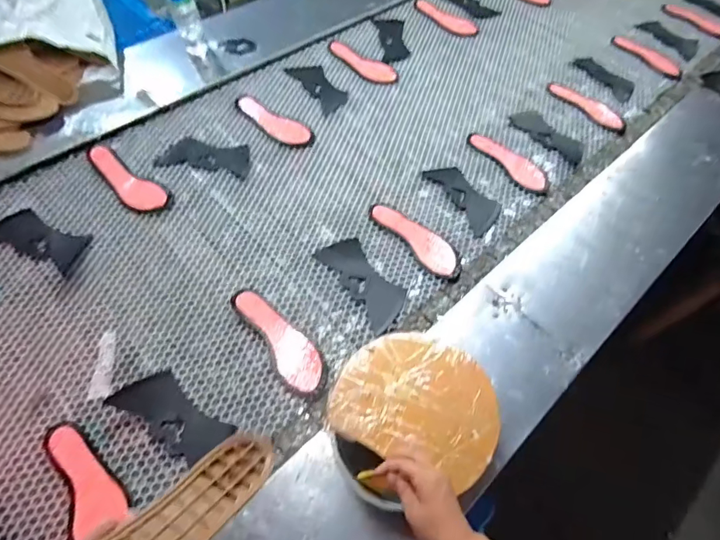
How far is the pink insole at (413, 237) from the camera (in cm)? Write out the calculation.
Edge pixels: (374, 205), (457, 275)
Real size ~ 22.6 cm
Size in the image = sqrt((457 - 374)**2 + (275 - 205)**2) = 109 px
Focal length ~ 450 px
Distance from the camera = focal length * real size / size in the image = 450 * 22.6 / 109 = 93.3 cm
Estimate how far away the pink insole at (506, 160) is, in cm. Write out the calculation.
Edge pixels: (471, 134), (545, 193)
Real size ~ 22.7 cm
Size in the image = sqrt((545 - 471)**2 + (193 - 134)**2) = 95 px
Distance from the camera = focal length * real size / size in the image = 450 * 22.7 / 95 = 107.5 cm
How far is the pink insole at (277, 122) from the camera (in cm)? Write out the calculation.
Edge pixels: (236, 104), (311, 142)
Real size ~ 20.7 cm
Size in the image = sqrt((311 - 236)**2 + (142 - 104)**2) = 84 px
Distance from the camera = focal length * real size / size in the image = 450 * 20.7 / 84 = 110.9 cm
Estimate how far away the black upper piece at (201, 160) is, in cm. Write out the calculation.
Edge pixels: (157, 157), (249, 170)
Real size ~ 21.1 cm
Size in the image = sqrt((249 - 157)**2 + (170 - 157)**2) = 93 px
Distance from the camera = focal length * real size / size in the image = 450 * 21.1 / 93 = 102.1 cm
